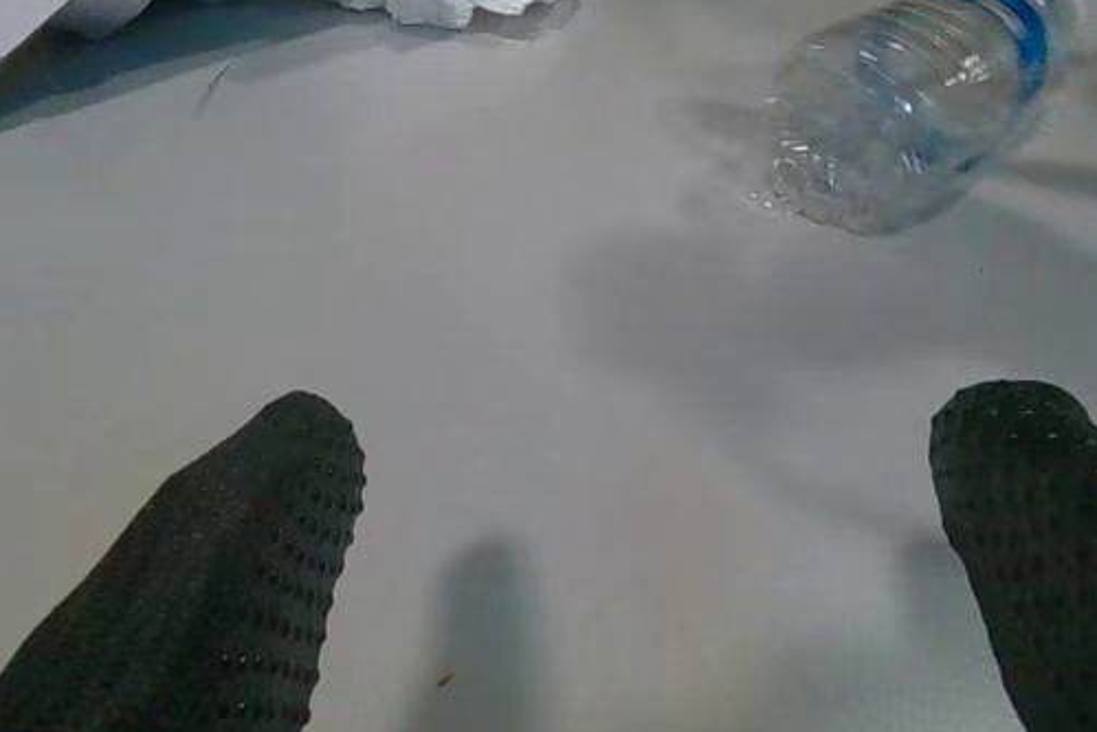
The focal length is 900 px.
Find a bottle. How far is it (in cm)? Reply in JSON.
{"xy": [904, 97], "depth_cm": 23.2}
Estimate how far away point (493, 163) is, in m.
0.25
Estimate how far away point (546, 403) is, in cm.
18.3
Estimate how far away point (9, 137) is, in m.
0.24
